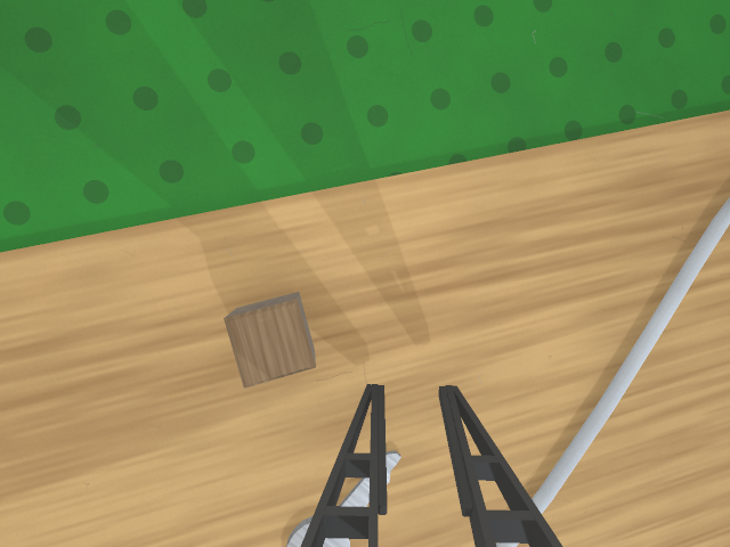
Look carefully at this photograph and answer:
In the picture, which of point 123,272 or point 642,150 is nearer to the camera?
point 123,272

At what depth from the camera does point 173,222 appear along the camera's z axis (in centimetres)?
12.3

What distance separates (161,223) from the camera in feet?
0.401

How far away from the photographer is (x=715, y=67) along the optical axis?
0.498 feet

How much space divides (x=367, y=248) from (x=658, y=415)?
0.139 meters

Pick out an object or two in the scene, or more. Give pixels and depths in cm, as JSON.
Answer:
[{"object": "block", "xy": [270, 340], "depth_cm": 10.9}]

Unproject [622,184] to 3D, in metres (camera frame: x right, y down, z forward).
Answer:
(0.100, -0.035, 0.146)

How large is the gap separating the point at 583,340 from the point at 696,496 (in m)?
0.089

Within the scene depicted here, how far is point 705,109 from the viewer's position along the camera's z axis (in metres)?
0.152

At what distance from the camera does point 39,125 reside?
118mm

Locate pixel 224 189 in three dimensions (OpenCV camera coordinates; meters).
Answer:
(-0.048, -0.028, 0.127)

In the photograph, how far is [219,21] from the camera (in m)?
0.123

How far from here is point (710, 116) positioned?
15.0 cm

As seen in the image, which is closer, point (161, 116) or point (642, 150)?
point (161, 116)

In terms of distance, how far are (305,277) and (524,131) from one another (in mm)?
98

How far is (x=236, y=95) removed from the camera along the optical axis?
0.412 ft

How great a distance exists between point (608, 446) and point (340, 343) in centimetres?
11.8
